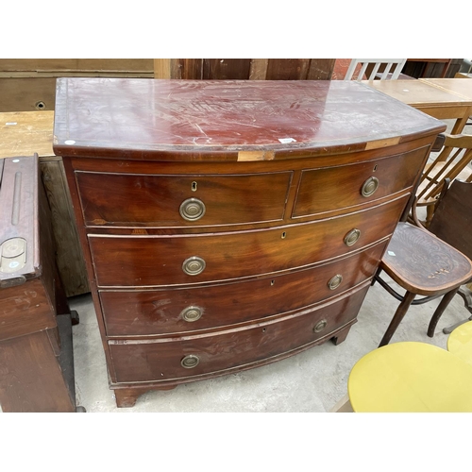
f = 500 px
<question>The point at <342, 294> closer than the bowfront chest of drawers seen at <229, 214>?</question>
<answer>No.</answer>
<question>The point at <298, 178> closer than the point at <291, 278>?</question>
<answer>Yes.</answer>
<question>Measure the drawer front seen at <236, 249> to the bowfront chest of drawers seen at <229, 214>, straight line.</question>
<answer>0.13 meters.</answer>
